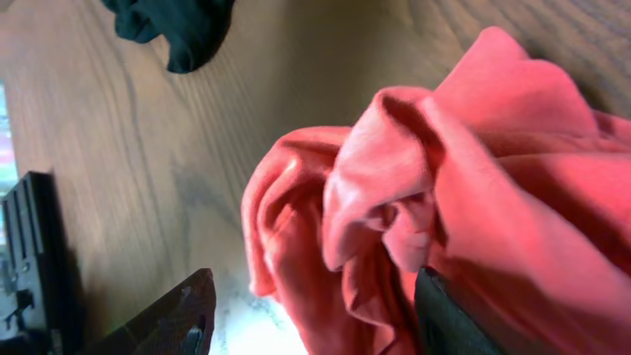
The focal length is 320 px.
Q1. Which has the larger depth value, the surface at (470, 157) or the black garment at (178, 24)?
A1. black garment at (178, 24)

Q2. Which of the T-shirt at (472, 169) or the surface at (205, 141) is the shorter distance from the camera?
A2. T-shirt at (472, 169)

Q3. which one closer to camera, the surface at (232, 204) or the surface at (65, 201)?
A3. surface at (232, 204)

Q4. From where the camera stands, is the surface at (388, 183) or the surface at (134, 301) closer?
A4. surface at (388, 183)

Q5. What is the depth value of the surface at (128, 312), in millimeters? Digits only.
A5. 281

